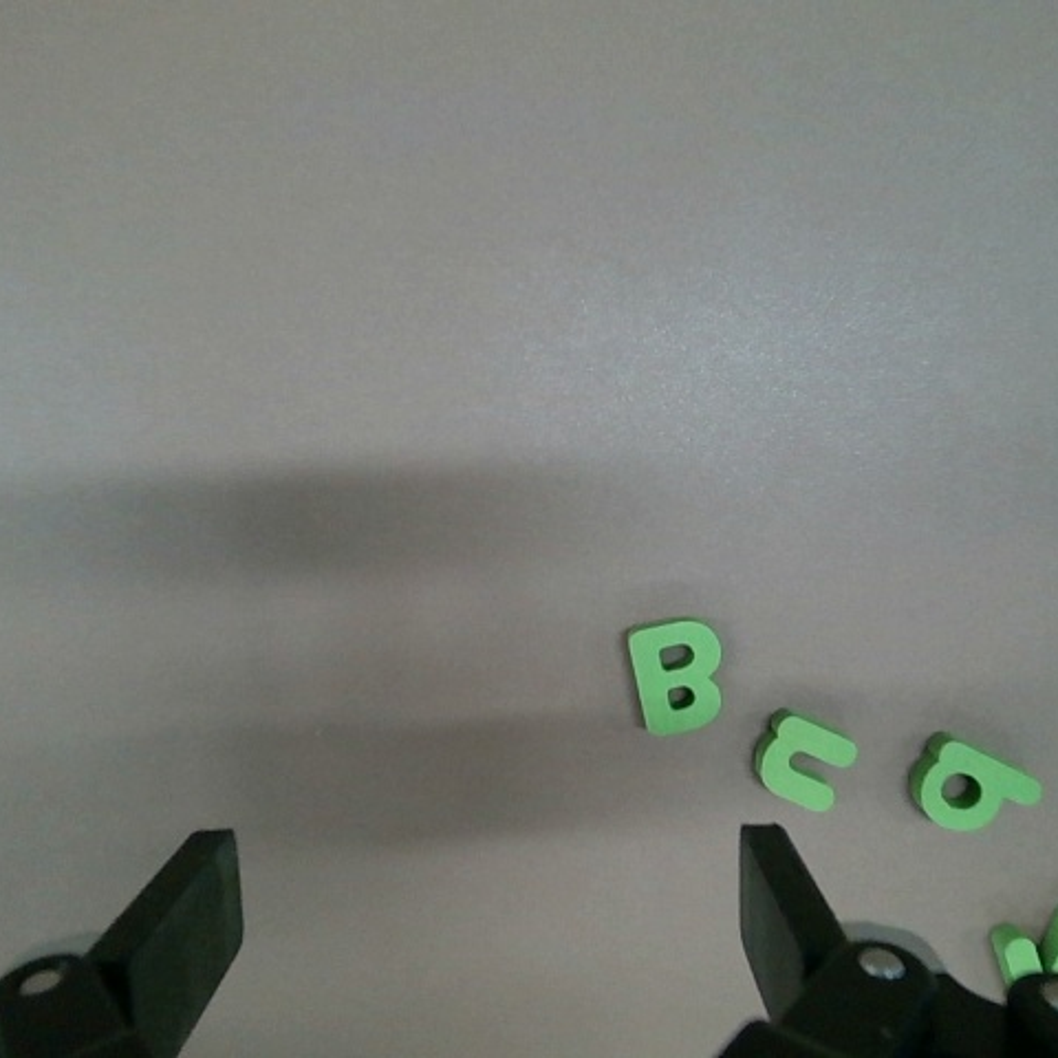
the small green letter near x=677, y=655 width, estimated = 0.023 metres
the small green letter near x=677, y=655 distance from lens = 0.244 metres
